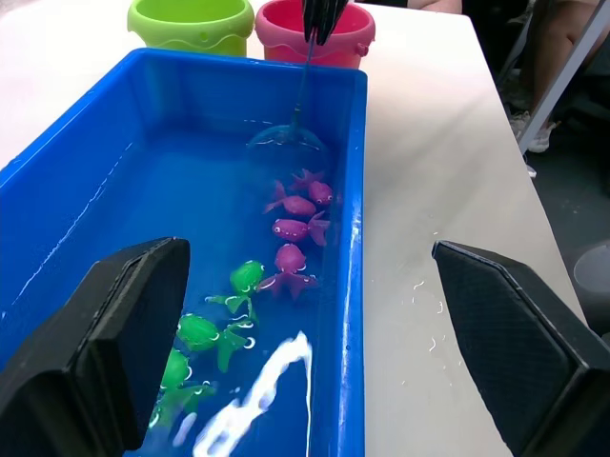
By how much does the camera's distance to the spot at x=412, y=157 exceed its distance to the spot at x=361, y=88? Use cm. No need to be exact. Reply in plain English.

The camera's distance to the spot at x=412, y=157 is greater than its distance to the spot at x=361, y=88 by 8 cm.

By how much does the camera's distance to the spot at x=274, y=27 exceed its distance to the spot at x=313, y=207? Use cm. No need to be exact. Reply in plain English.

The camera's distance to the spot at x=274, y=27 is greater than its distance to the spot at x=313, y=207 by 5 cm.

By how much does the camera's distance to the spot at x=529, y=32 exceed its distance to the spot at x=292, y=369? Use cm. No need to be exact. Reply in plain English.

The camera's distance to the spot at x=529, y=32 is greater than its distance to the spot at x=292, y=369 by 86 cm.

How far into the scene is the spot at x=415, y=407, counting from the camera? Use cm. No need to be exact. Reply in plain English.

Relative to the camera, the spot at x=415, y=407 sits at a depth of 19 cm.

How much distance lies between the spot at x=292, y=369 and the spot at x=313, y=207, point to point? Use cm. No need to be exact. Reply in plain English.

Measured in 3D, the distance from the spot at x=292, y=369 to the spot at x=313, y=207 is 11 cm.

What's the straight distance from the spot at x=412, y=157 over to the spot at x=529, y=32? Use cm. No need to be exact. Reply in plain English.

The spot at x=412, y=157 and the spot at x=529, y=32 are 101 cm apart.

